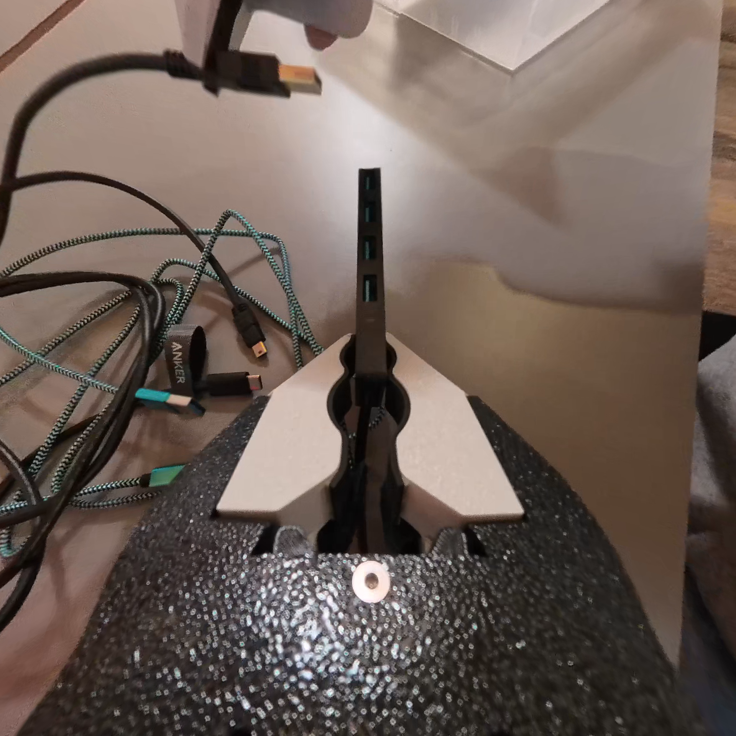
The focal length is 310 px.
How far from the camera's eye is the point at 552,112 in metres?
0.223

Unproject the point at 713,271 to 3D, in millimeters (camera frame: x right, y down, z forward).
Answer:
(1067, -297, 954)

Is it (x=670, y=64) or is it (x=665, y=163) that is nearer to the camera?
(x=665, y=163)

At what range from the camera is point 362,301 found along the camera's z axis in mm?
115

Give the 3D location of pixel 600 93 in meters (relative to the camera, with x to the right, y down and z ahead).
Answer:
(0.170, -0.201, 0.226)

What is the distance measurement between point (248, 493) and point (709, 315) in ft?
1.474

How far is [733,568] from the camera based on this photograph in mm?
191

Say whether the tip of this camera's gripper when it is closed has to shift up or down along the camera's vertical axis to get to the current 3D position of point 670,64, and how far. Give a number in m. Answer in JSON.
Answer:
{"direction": "up", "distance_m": 0.213}

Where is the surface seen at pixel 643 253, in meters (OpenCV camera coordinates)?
(0.161, -0.067, 0.180)

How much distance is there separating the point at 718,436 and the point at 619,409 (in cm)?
11.6

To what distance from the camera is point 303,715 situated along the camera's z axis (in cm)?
3.8

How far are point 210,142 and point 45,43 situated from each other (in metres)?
0.241

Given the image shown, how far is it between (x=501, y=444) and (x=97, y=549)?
18.7 cm

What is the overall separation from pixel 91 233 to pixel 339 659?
285 millimetres

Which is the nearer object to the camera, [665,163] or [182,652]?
[182,652]

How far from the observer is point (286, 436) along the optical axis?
82 mm

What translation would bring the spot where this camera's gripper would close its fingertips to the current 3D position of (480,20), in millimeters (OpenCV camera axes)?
(84, -245, 78)

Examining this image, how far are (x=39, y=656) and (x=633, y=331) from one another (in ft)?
1.046

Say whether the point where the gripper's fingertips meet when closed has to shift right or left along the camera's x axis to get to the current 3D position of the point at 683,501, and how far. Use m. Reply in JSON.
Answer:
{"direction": "right", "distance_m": 0.140}

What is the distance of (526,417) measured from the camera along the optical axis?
15.4cm

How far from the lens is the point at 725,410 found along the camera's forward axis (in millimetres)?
201

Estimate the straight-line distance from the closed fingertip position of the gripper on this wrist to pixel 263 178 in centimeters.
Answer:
15.6

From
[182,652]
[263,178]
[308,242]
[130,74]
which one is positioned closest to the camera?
[182,652]

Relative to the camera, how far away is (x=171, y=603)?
0.049 metres

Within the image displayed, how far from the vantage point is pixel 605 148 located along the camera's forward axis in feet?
0.684

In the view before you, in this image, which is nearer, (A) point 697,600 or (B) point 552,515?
(B) point 552,515

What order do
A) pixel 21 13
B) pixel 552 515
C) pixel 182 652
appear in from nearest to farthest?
pixel 182 652 < pixel 552 515 < pixel 21 13
